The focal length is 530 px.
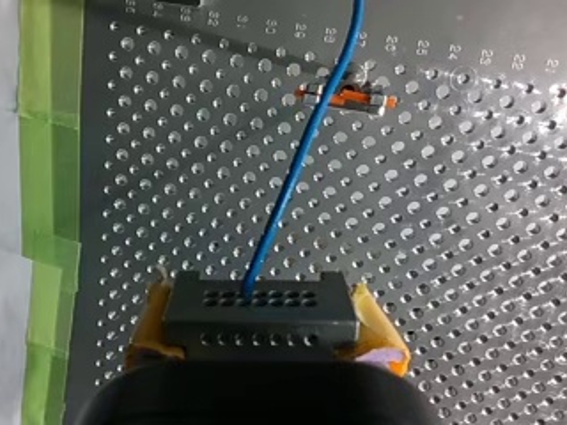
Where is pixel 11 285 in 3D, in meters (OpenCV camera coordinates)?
(-0.237, 0.064, 0.453)

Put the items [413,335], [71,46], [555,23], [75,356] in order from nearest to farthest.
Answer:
[555,23] → [71,46] → [413,335] → [75,356]

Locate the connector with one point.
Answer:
(261,307)

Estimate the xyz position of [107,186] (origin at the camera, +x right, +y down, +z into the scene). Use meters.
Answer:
(-0.138, -0.020, 0.411)

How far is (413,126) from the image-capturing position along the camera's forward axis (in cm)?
36.9

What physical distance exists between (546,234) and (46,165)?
0.372m

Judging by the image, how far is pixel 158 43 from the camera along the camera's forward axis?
0.375m

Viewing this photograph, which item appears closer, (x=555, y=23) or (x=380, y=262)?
(x=555, y=23)

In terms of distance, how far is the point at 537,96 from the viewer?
0.354 m

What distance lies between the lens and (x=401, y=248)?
39.5 cm

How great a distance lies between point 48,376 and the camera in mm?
473

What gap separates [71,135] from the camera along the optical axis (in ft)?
1.322

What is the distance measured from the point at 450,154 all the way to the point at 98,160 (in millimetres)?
258

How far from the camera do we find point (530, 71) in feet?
1.151

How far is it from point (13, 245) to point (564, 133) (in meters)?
0.424

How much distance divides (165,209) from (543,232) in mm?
272

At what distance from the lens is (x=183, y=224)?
1.352 ft

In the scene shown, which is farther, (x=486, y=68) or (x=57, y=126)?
(x=57, y=126)
